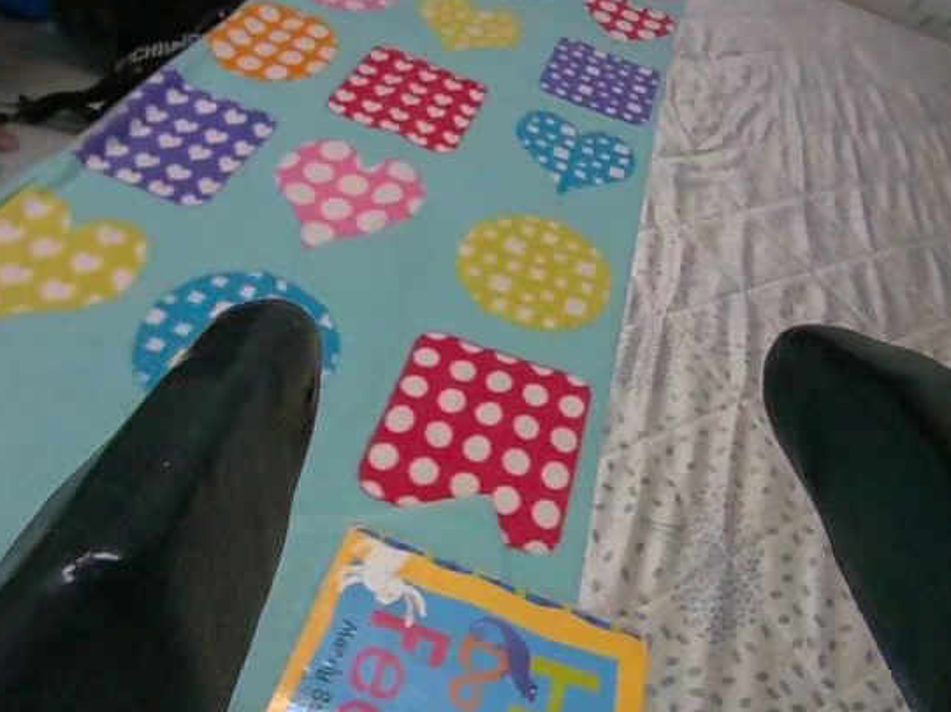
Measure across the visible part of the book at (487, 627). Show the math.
Actual size ~ 17.1 cm
Opposite edges: (304, 627), (612, 627)
Size in pixels = 612 - 304 = 308 px
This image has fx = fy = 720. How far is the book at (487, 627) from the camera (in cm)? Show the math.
Distance = focal length * actual size / size in pixels = 720 * 17.1 / 308 = 40.0 cm
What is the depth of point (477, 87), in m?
0.760
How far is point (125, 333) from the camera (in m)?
0.469
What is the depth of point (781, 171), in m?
0.804
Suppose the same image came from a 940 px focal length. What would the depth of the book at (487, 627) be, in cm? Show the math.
Distance = focal length * actual size / size in pixels = 940 * 17.1 / 308 = 52.2 cm
